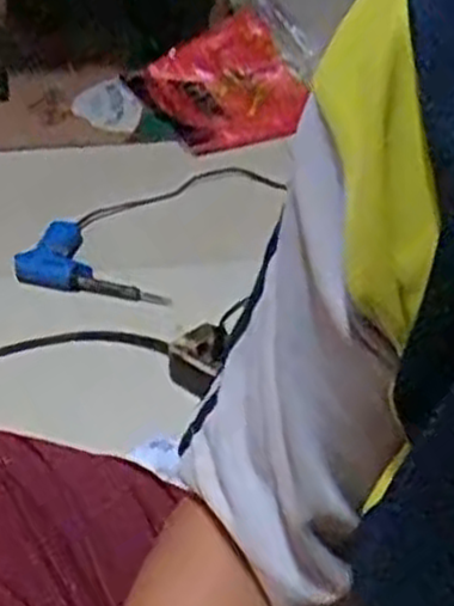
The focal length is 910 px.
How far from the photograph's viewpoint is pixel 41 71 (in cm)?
142.8

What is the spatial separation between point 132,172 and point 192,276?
414mm

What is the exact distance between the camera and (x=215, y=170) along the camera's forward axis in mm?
1176

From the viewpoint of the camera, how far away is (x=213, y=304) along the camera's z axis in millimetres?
955

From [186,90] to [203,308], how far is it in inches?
20.26

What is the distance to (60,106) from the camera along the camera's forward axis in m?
1.340

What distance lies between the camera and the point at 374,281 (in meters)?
0.245

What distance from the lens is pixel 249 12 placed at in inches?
53.31

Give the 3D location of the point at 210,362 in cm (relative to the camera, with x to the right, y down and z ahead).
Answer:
(-1.5, 5.4, 81.4)

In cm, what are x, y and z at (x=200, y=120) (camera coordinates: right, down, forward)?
(-3.8, -24.7, 127.6)

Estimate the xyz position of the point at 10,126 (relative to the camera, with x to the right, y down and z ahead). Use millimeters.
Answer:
(-301, -243, 1283)

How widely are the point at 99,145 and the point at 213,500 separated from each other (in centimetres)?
101.1

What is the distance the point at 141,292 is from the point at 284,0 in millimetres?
616

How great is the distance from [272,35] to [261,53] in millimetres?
37

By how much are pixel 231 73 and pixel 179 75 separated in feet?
0.298

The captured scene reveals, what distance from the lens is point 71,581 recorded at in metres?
0.420

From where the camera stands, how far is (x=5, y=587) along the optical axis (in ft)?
1.344

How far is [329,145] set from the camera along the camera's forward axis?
10.28 inches

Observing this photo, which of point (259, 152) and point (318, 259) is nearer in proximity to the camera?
point (318, 259)
